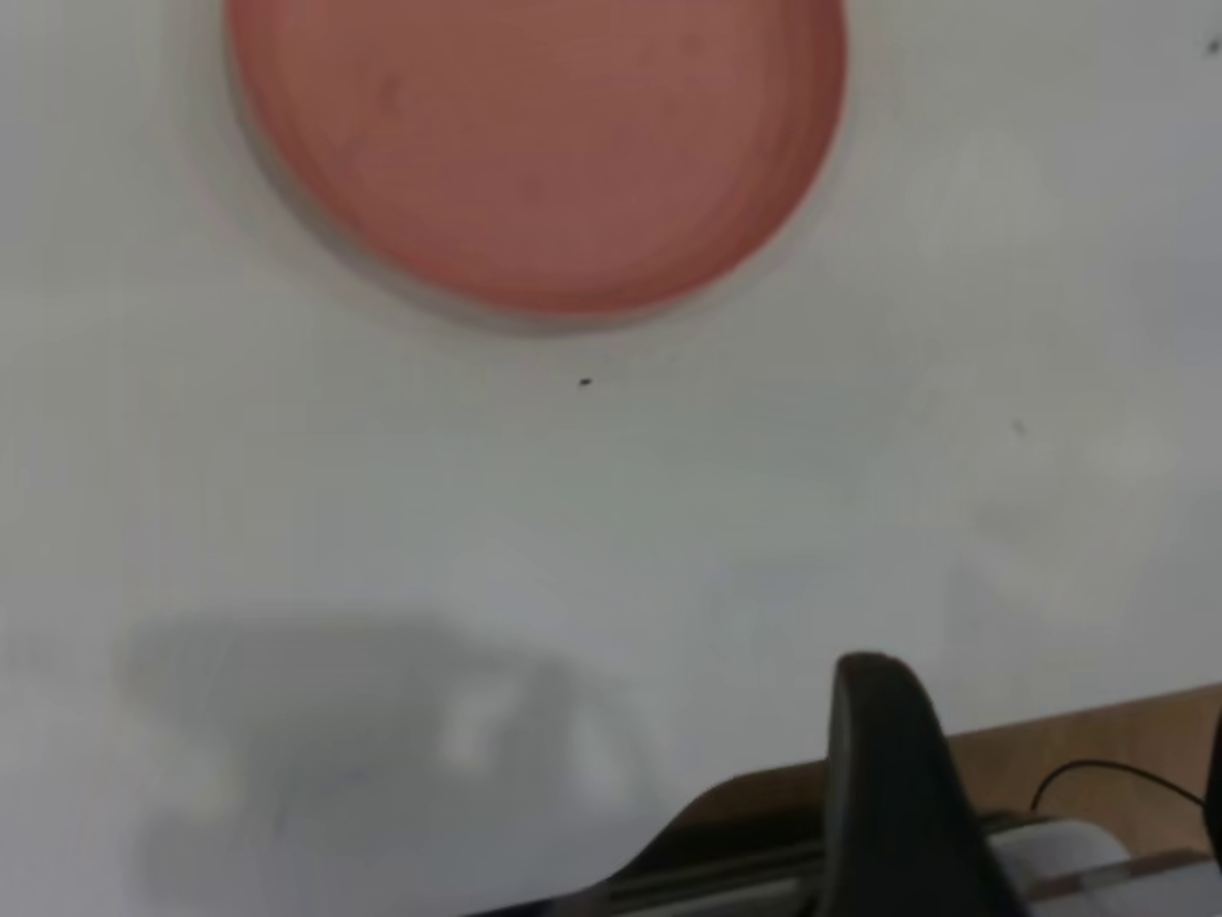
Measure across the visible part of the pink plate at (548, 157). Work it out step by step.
Actual span ≈ 17.0 cm
Opposite edges: (279, 157), (823, 157)
Span in pixels = 823 − 279 = 544 px
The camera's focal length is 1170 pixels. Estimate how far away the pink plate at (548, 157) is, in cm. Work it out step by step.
Depth = focal length × actual span / span in pixels = 1170 × 17.0 / 544 = 36.6 cm
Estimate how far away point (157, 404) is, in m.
0.334
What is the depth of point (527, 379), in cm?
36.1
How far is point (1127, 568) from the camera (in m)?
0.402
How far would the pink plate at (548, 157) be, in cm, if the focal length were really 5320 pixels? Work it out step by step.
Depth = focal length × actual span / span in pixels = 5320 × 17.0 / 544 = 166.2 cm
